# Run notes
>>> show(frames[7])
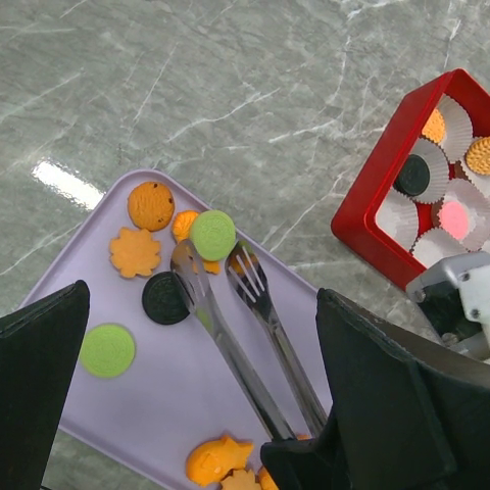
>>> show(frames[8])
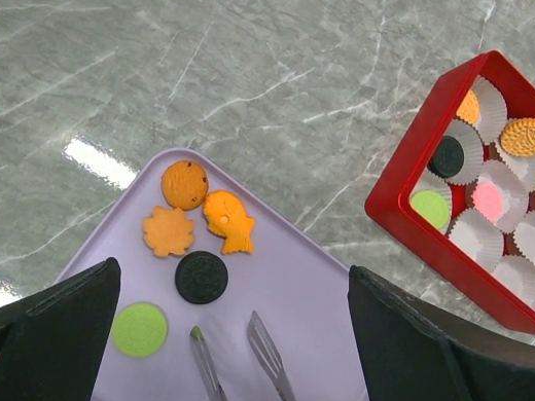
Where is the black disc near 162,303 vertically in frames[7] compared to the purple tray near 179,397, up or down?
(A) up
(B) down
(A) up
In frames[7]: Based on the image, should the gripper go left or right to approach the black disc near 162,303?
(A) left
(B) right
(A) left
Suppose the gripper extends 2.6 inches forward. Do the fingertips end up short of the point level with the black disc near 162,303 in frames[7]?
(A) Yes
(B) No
(A) Yes
